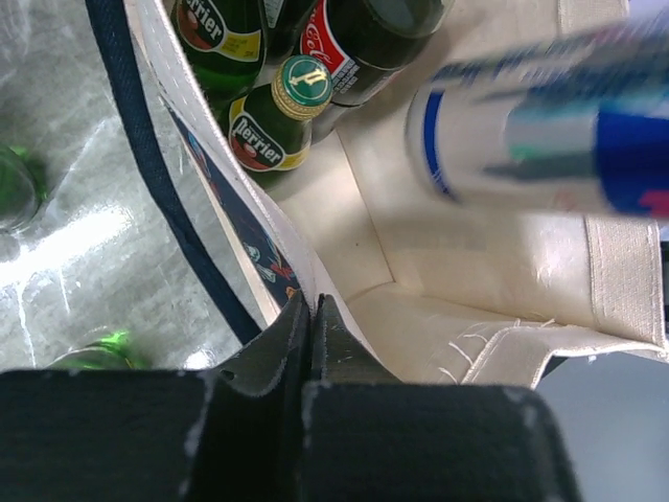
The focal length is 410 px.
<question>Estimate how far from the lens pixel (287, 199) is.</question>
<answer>377mm</answer>
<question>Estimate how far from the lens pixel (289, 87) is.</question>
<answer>188mm</answer>
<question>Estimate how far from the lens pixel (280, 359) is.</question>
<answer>85mm</answer>
